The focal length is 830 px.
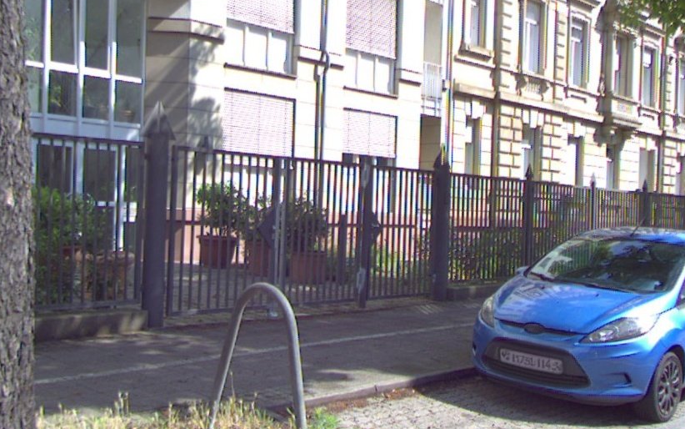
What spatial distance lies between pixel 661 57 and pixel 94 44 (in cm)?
2391

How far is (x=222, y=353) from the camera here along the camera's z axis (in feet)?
25.0

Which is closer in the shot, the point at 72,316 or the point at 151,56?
the point at 72,316

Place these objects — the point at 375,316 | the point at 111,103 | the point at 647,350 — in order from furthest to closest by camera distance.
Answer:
the point at 111,103
the point at 375,316
the point at 647,350

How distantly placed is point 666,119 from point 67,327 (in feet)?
102

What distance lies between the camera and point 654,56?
3382cm

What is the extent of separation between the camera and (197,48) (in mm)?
16619

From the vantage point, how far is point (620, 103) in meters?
30.6

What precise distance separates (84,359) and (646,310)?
4.67m

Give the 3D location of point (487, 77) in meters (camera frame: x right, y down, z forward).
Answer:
(4.21, -3.87, 24.71)

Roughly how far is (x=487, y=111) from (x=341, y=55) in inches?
260

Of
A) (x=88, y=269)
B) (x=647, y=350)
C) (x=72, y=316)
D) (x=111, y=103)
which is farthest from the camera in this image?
(x=111, y=103)

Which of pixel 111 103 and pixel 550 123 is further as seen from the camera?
pixel 550 123

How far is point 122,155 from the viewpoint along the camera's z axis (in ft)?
28.3

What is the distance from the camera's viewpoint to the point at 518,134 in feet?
84.2

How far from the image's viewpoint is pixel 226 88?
56.7 ft

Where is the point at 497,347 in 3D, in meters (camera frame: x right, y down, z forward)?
(1.28, 1.07, 7.05)

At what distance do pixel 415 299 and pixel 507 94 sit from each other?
13619 millimetres

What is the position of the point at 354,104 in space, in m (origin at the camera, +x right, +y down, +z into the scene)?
(0.26, -2.56, 20.25)

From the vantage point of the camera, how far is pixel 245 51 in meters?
17.8

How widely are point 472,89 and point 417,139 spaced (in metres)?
2.82

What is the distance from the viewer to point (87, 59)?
18.9m

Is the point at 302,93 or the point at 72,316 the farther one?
the point at 302,93
